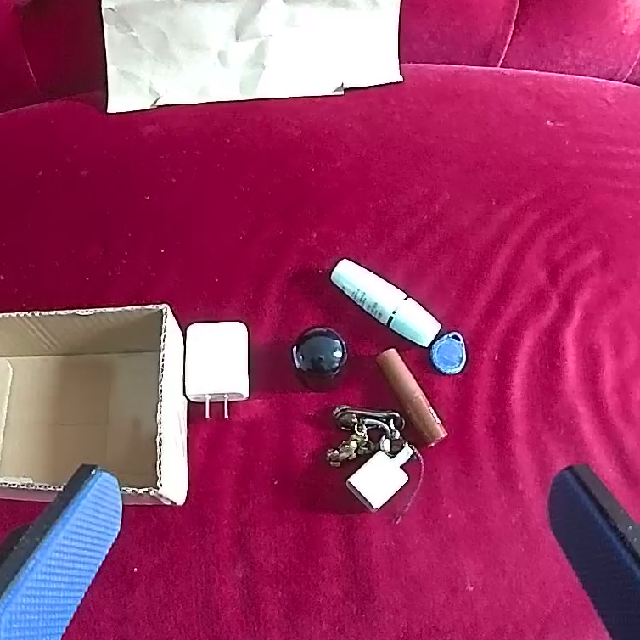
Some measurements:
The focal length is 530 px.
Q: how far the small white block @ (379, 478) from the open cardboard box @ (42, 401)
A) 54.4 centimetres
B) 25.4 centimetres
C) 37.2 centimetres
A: B) 25.4 centimetres
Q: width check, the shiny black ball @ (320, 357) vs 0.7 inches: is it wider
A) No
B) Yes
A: B) Yes
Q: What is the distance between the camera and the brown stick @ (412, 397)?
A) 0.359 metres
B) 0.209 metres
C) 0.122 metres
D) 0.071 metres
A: A) 0.359 metres
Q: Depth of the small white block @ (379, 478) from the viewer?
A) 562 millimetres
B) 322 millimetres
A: B) 322 millimetres
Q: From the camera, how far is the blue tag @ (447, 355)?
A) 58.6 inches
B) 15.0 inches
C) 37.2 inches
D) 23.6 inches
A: B) 15.0 inches
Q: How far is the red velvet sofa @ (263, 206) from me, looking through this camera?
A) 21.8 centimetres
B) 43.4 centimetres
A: B) 43.4 centimetres
